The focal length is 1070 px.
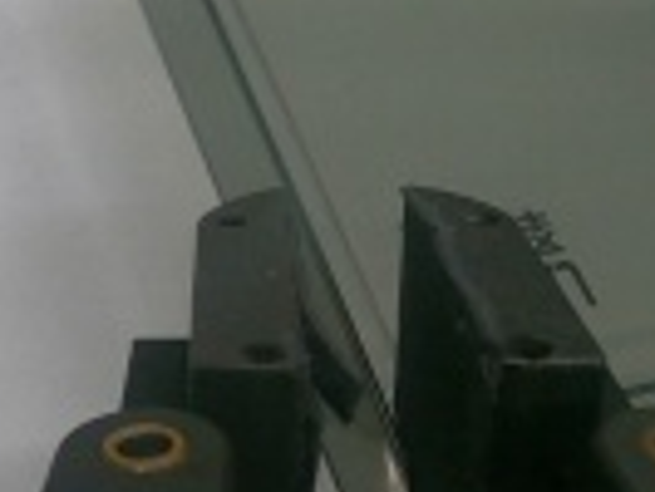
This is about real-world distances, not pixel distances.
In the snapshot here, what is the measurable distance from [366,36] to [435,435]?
0.364 ft

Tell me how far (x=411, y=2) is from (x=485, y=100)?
24 millimetres

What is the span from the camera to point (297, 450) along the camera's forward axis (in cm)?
7.9

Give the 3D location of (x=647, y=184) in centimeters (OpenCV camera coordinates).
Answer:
(5.8, -1.1, 20.2)

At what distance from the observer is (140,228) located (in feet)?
0.467

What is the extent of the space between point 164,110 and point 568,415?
0.315 ft

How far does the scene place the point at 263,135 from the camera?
15.5 cm

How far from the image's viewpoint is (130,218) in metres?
0.142

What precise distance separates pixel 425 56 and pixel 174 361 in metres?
0.115

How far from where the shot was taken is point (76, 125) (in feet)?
0.484

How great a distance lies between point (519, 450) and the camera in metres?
0.077

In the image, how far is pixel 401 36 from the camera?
0.191 meters

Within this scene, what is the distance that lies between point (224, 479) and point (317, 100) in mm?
107

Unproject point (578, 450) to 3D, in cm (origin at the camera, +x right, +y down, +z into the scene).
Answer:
(1.7, 1.4, 7.7)

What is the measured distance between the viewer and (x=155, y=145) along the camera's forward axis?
152mm

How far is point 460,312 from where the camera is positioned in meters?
0.085

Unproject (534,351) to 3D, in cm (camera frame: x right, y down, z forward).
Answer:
(1.5, 0.8, 7.9)
